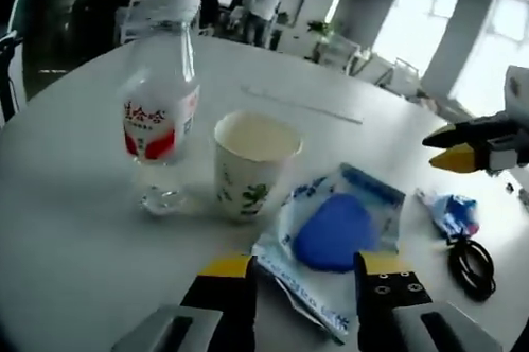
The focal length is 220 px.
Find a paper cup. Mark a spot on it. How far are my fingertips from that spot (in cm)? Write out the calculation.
Where the fingertips would meet: at (293, 246), depth ≈ 12.4 cm
Paper cup: at (258, 145), depth ≈ 20.5 cm
Forward = object depth − fingertip depth = 20.5 − 12.4 = 8.1 cm
Right of the fingertips ≈ -3.4 cm
Down from the fingertips ≈ -6.3 cm
Straight-line distance = √(forward² + right² + down²) = √(8.1² + (-3.4)² + (-6.3)²) = 10.8 cm
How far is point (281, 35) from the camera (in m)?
2.731
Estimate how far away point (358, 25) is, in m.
4.389
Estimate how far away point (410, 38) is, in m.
2.977
